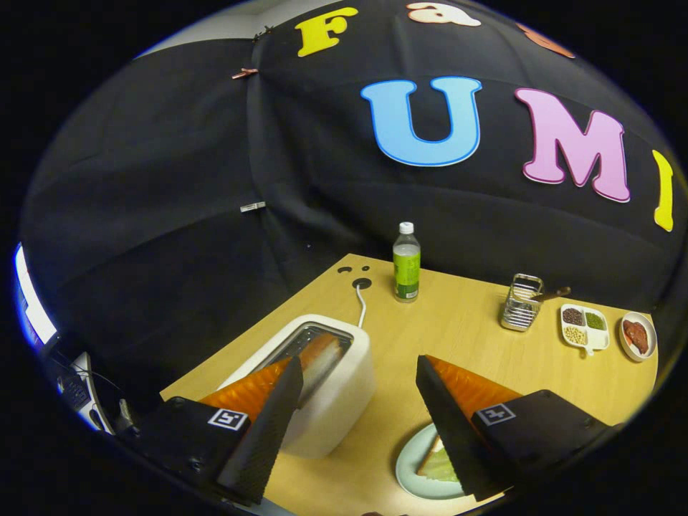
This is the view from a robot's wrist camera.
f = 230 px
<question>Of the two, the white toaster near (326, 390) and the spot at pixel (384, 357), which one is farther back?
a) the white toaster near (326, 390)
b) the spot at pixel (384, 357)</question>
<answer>b</answer>
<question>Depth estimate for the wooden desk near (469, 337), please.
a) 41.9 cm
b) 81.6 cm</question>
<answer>a</answer>
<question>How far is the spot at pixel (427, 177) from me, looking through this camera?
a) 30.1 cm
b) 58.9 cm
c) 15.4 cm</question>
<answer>b</answer>
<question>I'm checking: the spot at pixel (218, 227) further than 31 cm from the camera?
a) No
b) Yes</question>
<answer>b</answer>
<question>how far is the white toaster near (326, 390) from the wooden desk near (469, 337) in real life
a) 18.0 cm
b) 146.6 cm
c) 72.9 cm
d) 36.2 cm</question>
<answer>d</answer>
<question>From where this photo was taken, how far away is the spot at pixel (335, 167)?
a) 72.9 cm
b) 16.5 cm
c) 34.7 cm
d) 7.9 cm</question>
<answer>a</answer>
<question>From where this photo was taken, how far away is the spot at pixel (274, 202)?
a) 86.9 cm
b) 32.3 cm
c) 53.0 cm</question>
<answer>a</answer>
